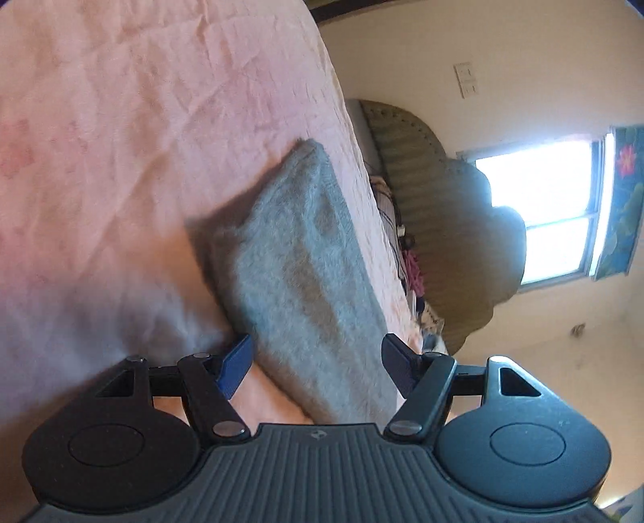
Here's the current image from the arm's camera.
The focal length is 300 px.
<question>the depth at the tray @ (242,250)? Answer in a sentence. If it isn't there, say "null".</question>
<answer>null</answer>
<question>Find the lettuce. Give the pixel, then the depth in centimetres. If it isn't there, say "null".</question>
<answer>null</answer>
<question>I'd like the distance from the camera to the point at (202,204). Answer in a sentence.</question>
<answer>The camera is separated from the point at (202,204) by 14.3 centimeters.</answer>
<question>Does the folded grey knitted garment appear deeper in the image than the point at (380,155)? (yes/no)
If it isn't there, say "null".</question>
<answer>no</answer>
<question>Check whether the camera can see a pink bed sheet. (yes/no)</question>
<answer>yes</answer>
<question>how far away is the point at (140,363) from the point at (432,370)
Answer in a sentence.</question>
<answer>The estimated distance from the point at (140,363) to the point at (432,370) is 9.7 centimeters.</answer>
